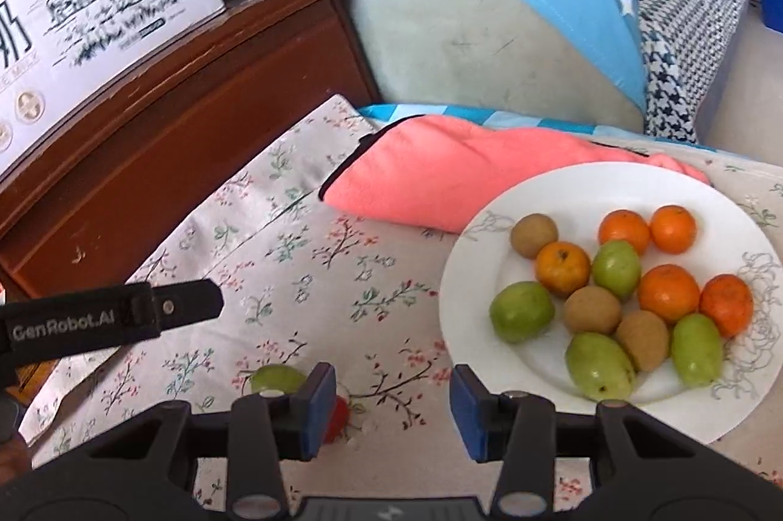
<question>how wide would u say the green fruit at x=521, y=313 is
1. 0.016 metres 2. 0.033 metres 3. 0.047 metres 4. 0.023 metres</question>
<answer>2</answer>
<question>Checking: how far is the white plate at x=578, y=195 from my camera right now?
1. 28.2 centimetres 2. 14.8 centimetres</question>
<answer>1</answer>
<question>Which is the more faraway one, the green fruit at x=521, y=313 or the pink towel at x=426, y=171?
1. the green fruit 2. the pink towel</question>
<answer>2</answer>
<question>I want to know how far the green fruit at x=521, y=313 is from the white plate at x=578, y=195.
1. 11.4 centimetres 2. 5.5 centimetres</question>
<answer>1</answer>
